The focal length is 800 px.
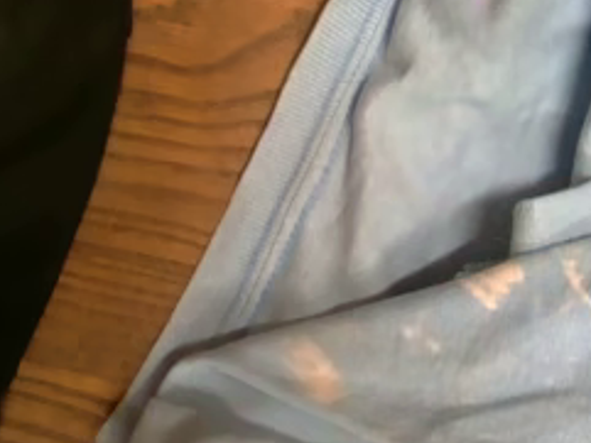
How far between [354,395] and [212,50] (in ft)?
0.356

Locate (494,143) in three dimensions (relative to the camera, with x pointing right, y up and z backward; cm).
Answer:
(5.6, 2.2, -23.8)

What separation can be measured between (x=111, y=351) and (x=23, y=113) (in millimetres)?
76

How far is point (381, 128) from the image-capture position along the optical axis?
9.29 inches

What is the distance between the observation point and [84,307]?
0.782 ft

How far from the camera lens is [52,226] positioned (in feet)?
0.767

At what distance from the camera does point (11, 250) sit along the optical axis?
0.232m

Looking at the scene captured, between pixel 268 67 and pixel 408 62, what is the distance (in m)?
0.040

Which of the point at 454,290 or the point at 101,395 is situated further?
the point at 101,395

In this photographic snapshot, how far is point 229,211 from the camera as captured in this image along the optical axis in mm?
238

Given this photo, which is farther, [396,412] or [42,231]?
[42,231]

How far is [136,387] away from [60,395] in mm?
24

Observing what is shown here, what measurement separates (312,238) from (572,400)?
0.275 feet

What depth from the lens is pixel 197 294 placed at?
0.784ft

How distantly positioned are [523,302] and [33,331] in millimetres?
140

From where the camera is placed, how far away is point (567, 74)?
238mm

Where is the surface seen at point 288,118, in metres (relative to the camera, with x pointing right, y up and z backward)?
(-0.003, 0.030, -0.238)

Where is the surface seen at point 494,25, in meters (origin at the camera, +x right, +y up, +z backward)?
(0.053, 0.053, -0.232)

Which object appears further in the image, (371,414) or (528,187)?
(528,187)

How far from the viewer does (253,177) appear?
0.782ft

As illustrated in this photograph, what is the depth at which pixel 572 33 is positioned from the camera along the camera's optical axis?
23.7cm
